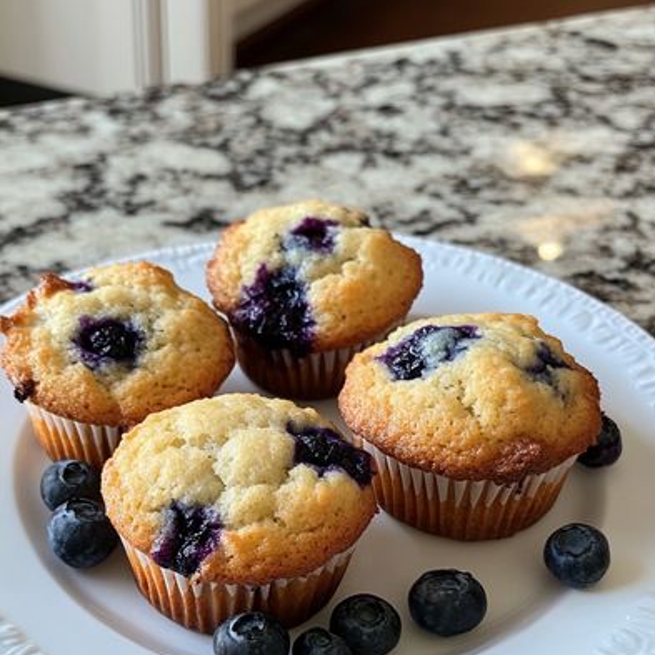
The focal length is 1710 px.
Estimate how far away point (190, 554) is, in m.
0.424
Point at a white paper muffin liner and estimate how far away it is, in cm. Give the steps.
Location: (234, 595)
Opposite edges: (140, 592), (332, 594)
Apparent size = √((332 − 140)² + (594 − 592)²) = 192 px
Real size ≈ 4.9 cm
Distance from the camera = focal length × real size / apparent size = 1710 × 4.9 / 192 = 43.6 cm
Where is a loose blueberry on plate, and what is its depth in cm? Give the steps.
Location: (447, 602)
Opposite edges: (409, 599), (487, 604)
Apparent size = √((487 − 409)² + (604 − 599)²) = 78 px
Real size ≈ 2.0 cm
Distance from the camera = focal length × real size / apparent size = 1710 × 2.0 / 78 = 43.8 cm
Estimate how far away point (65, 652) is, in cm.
41.8
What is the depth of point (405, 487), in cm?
46.8
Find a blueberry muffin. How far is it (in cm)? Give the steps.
Location: (239, 507)
Opposite edges: (105, 504), (372, 507)
Apparent size = √((372 − 105)² + (507 − 504)²) = 267 px
Real size ≈ 6.8 cm
Distance from the camera = focal length × real size / apparent size = 1710 × 6.8 / 267 = 43.6 cm
